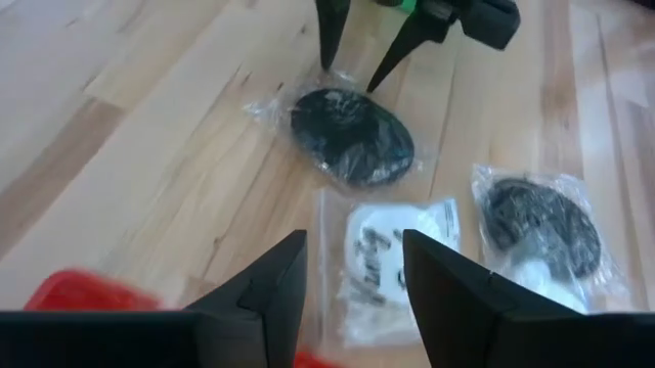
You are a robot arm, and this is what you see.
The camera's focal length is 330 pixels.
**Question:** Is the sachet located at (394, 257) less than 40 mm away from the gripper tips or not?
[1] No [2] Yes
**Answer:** [1] No

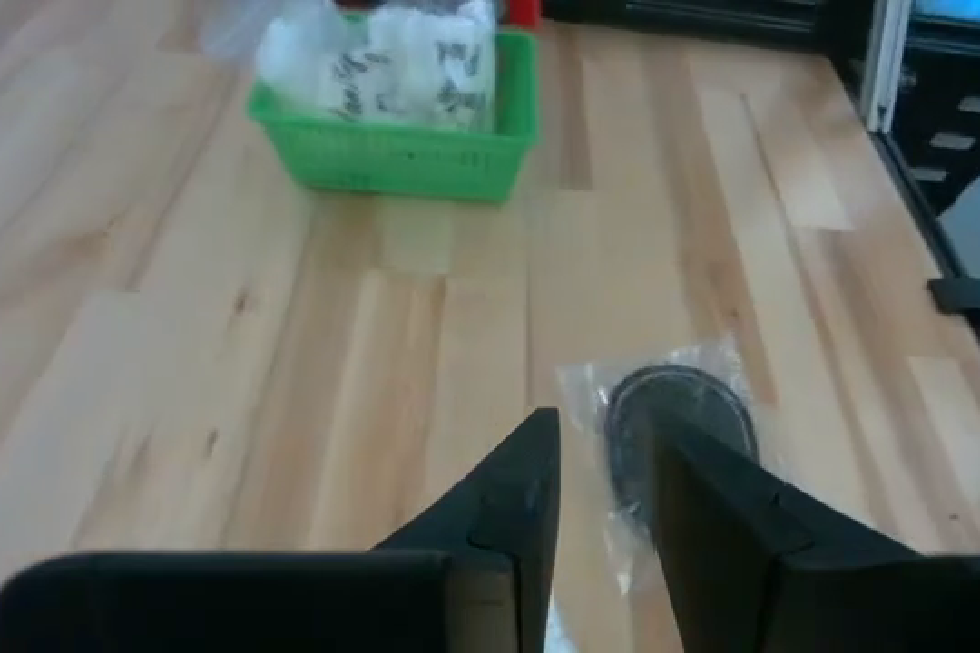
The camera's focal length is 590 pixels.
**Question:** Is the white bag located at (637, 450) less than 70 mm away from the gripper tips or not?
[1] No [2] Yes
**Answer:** [1] No

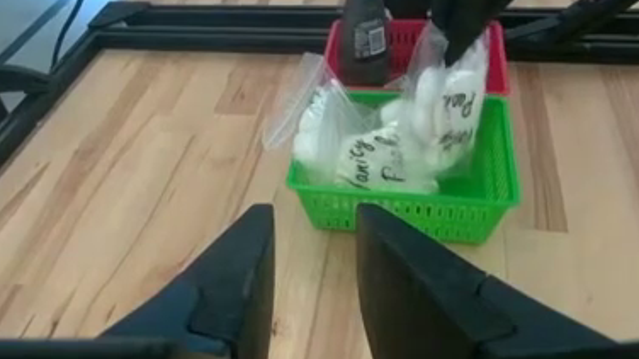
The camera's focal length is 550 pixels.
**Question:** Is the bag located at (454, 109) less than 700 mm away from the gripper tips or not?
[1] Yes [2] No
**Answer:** [1] Yes

